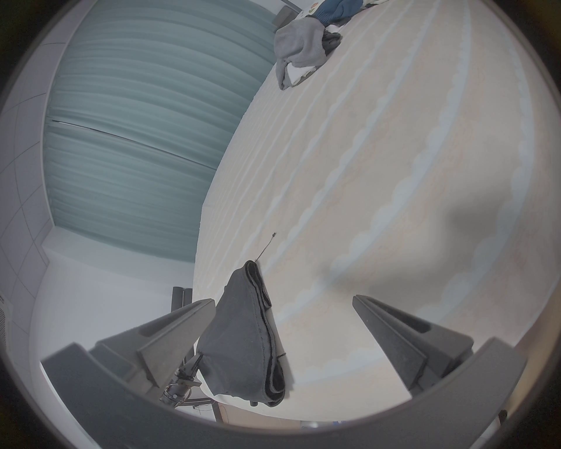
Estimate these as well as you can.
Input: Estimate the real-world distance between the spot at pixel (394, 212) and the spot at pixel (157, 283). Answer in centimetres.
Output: 257.1 centimetres.
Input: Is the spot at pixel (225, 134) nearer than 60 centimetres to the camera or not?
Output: No.
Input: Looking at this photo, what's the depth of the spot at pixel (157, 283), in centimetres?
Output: 170.0 centimetres.
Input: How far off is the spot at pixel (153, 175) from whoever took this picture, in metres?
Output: 1.276 metres.
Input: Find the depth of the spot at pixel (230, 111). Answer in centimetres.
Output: 117.0 centimetres.
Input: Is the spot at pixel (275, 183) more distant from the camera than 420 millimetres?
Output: No.
